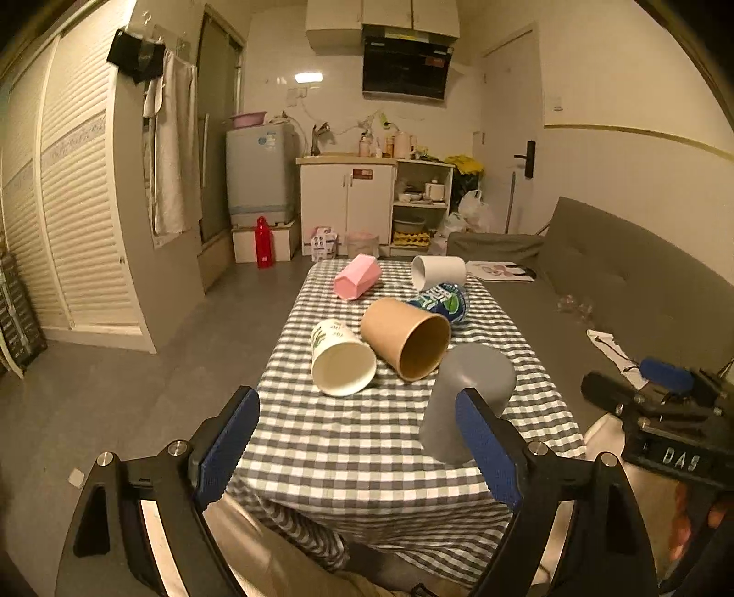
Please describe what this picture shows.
The picture shows a gripper's jaws in front of a table with a black-and-white checked cloth, on which several cups and a blue can are lying or standing, with a grey sofa to the right and a small kitchen area in the background.
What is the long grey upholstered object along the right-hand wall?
A sofa
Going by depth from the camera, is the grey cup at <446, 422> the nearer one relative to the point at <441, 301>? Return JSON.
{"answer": true}
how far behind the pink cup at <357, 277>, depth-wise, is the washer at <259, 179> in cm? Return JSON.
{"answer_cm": 129.0}
